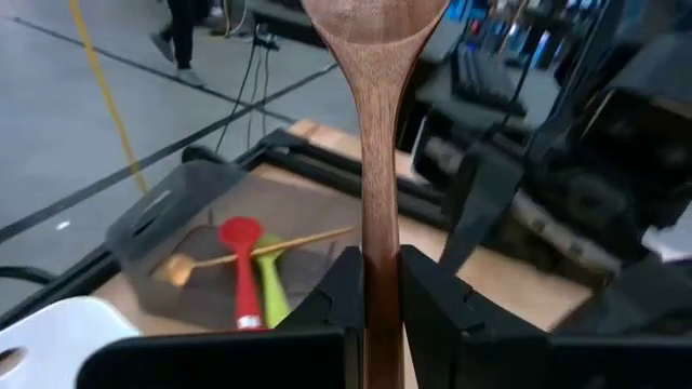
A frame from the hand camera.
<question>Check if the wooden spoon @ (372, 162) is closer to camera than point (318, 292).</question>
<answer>Nope.</answer>
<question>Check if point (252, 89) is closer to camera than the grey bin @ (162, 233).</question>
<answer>Nope.</answer>
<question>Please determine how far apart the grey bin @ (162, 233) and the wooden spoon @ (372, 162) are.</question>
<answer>About 28.2 centimetres.</answer>
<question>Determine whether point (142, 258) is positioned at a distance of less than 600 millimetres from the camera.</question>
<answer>Yep.</answer>
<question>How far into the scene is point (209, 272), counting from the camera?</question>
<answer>About 32.7 centimetres.</answer>
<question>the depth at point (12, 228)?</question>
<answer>About 133.5 centimetres.</answer>
